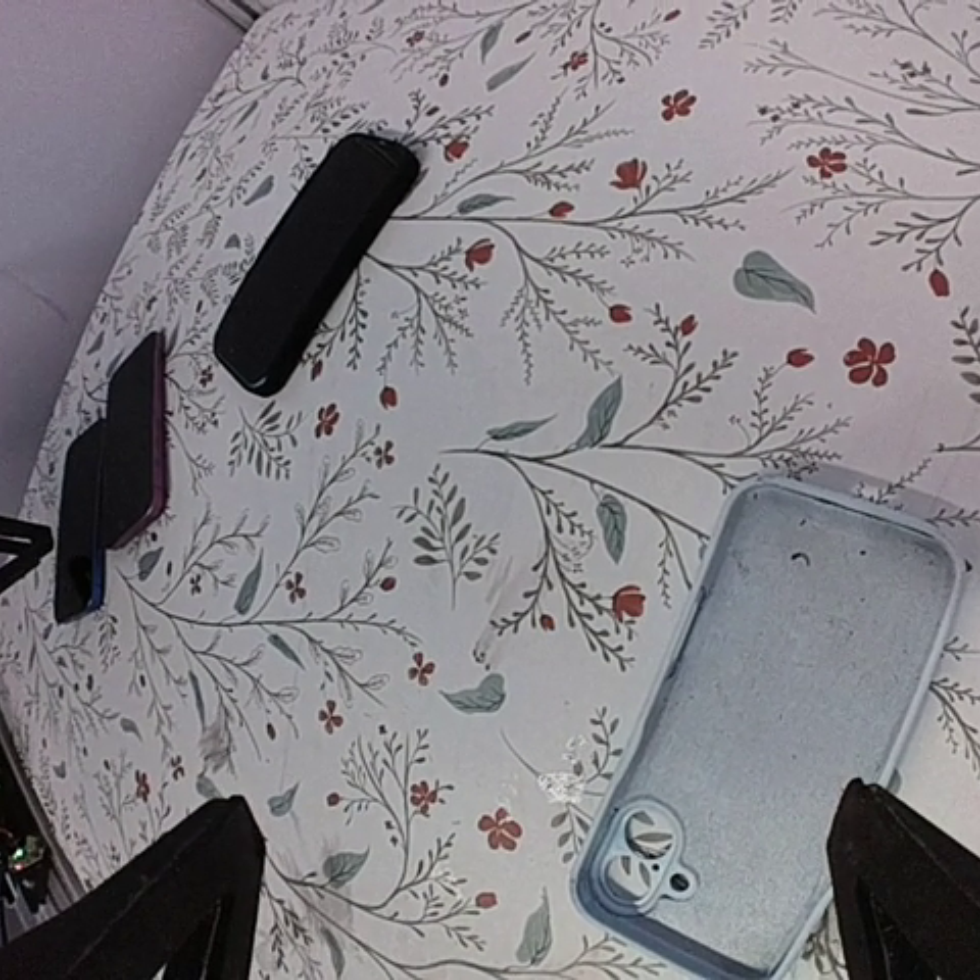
From the wrist camera view, how far is the black phone located at [315, 262] from the fingertips? -> About 12.4 inches straight-line.
teleop check: sideways distance from claw to the empty light blue case located at [785, 717]? -> 2.9 inches to the right or so.
How far does the arm still need to advance before the fingertips are even with the empty light blue case located at [785, 717]? -> 3.1 inches more.
